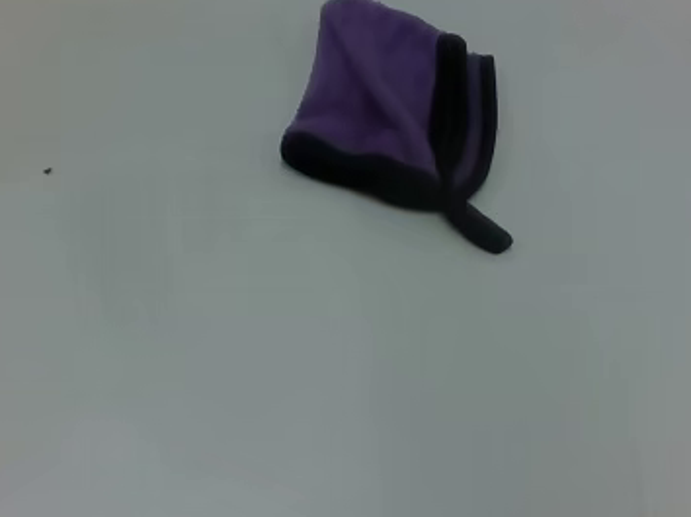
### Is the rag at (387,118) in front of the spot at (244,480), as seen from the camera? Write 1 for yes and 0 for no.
0

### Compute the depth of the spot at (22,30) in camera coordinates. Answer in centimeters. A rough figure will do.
About 65cm from the camera.

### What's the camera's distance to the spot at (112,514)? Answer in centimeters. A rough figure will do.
Somewhere near 50cm.

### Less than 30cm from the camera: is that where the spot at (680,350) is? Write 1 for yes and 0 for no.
0

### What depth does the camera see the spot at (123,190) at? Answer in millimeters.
The depth is 590mm.

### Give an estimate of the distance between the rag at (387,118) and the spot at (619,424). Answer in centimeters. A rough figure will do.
It comes to 19cm.

